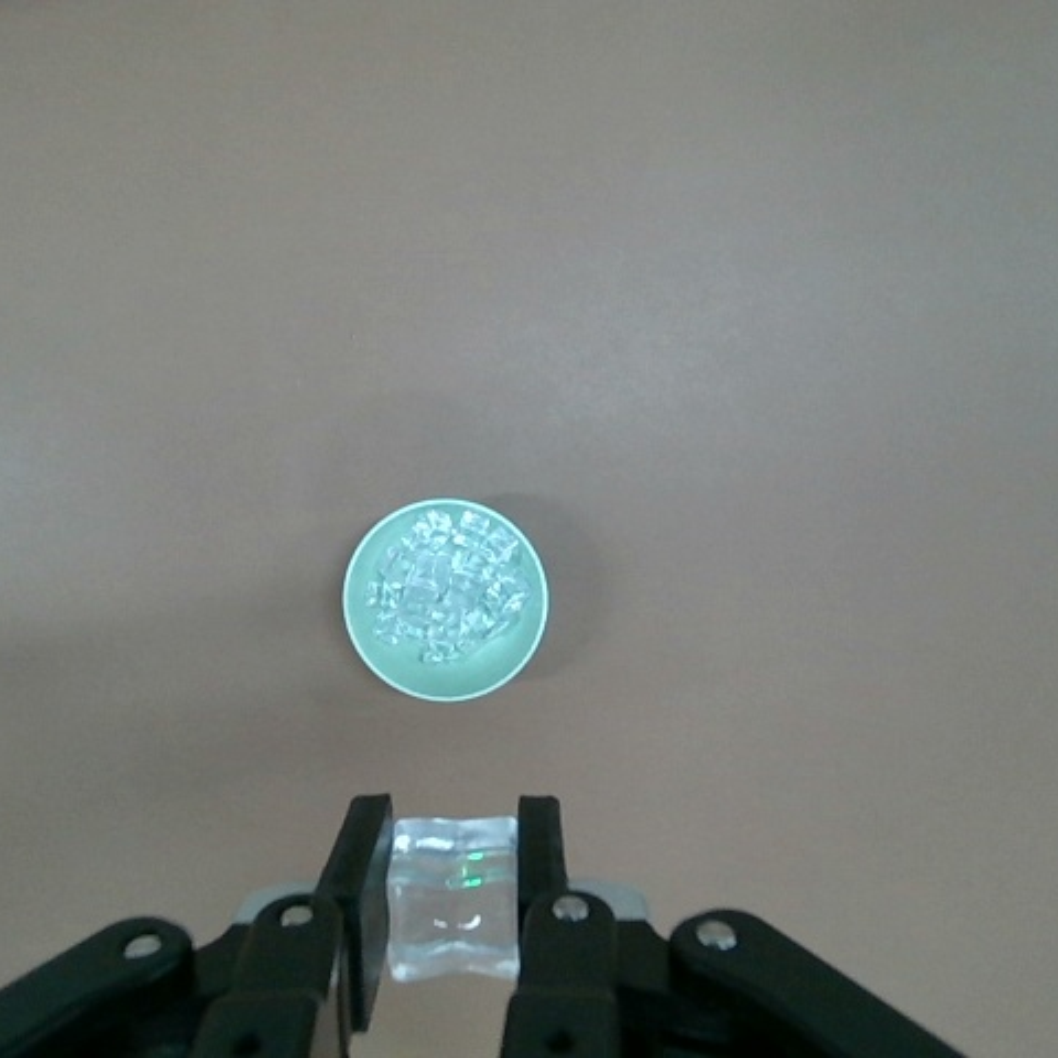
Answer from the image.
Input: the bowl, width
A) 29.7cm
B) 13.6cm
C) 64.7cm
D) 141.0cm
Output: B)
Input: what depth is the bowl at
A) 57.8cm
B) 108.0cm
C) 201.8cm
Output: A)
